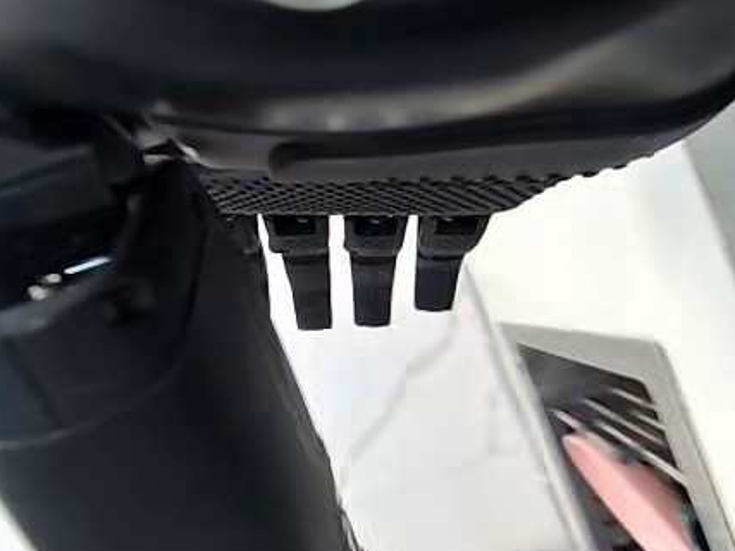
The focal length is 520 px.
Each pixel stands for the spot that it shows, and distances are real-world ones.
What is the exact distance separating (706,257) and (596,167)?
0.106m

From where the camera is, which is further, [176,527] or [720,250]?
[720,250]

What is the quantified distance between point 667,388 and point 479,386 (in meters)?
0.397

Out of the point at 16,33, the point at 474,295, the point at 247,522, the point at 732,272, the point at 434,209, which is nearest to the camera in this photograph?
the point at 16,33

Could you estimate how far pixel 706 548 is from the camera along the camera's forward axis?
0.221 m

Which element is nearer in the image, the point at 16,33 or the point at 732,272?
the point at 16,33

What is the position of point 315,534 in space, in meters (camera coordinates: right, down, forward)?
(-0.008, 0.038, 0.075)

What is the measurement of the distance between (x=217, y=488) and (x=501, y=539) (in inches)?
24.31

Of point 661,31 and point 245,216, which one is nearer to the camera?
point 661,31

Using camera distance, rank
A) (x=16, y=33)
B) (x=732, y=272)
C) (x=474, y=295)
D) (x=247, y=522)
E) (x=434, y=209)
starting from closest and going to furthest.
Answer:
1. (x=16, y=33)
2. (x=247, y=522)
3. (x=434, y=209)
4. (x=732, y=272)
5. (x=474, y=295)

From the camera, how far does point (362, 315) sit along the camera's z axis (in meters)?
0.173

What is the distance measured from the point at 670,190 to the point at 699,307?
0.128ft

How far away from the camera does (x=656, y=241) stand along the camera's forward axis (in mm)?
177

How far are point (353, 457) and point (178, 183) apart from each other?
1.866ft

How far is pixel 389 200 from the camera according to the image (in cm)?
9.1

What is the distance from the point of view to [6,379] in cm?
4.6

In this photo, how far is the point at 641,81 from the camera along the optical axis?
5.8 cm

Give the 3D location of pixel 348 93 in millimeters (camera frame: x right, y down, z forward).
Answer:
(-2, -18, 52)

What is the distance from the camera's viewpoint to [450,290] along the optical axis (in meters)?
0.161

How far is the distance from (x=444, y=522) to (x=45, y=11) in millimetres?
633

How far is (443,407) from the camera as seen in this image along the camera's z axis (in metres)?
0.594

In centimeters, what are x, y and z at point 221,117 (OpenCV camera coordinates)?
(-1.5, -1.6, 5.3)

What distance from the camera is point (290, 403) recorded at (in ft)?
0.239
